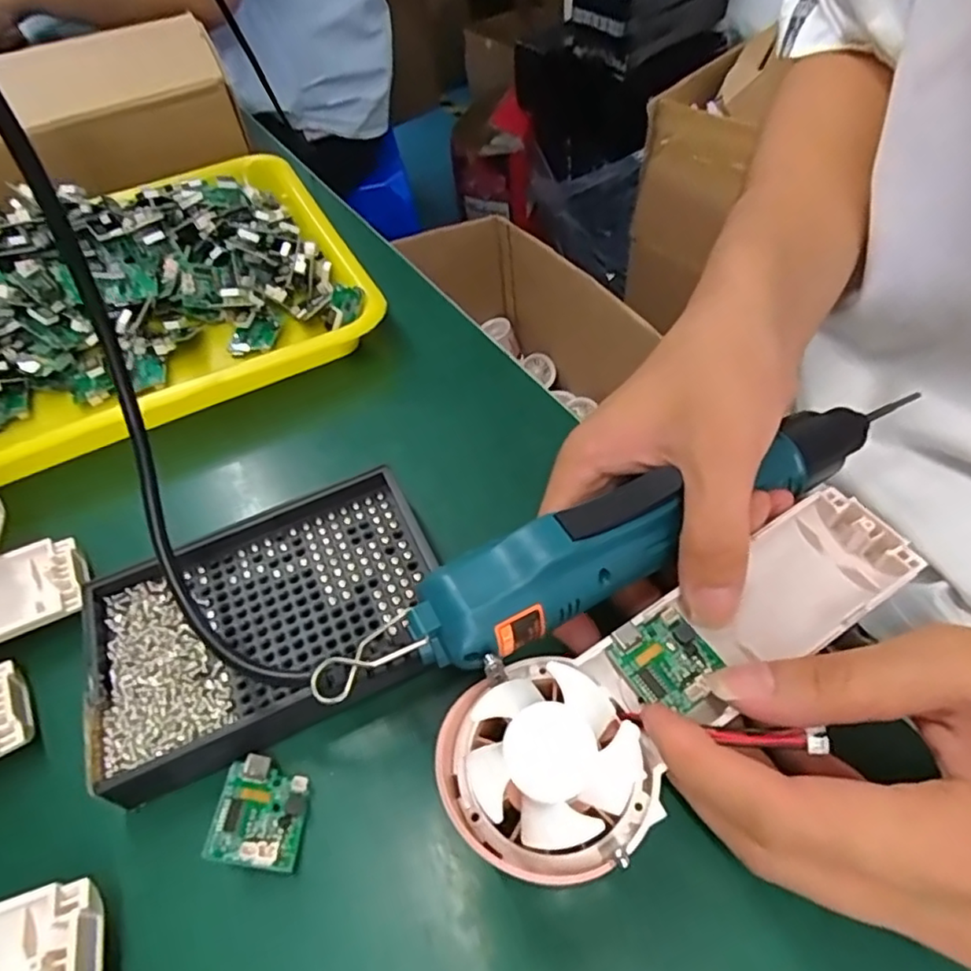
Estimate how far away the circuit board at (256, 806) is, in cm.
21.1
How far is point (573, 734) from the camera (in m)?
0.191
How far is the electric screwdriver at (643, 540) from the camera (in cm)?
22.7
